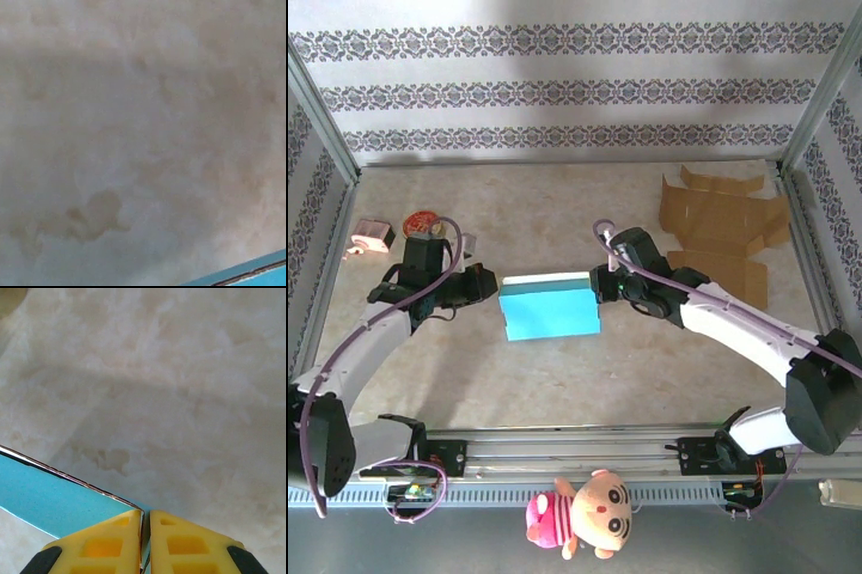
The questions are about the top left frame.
**Nearer to camera: the spot at pixel <188, 79>, or the spot at pixel <109, 119>?**
the spot at pixel <109, 119>

**Say the depth of the spot at pixel <6, 249>. [inches]**
~8.7 in

**Is the distance from the camera to the spot at pixel <92, 281> smaller than the distance from the camera to the spot at pixel <130, 57>? Write 1 for yes and 0 for no.**
1

**Quick one: depth of the spot at pixel <30, 125> in inches?**
~9.6 in

**What is the depth value of the spot at pixel <63, 13> in inches?**
~10.8 in

**Now find how far the spot at pixel <92, 281> is from the spot at pixel <6, 249>. [inches]**
~2.2 in

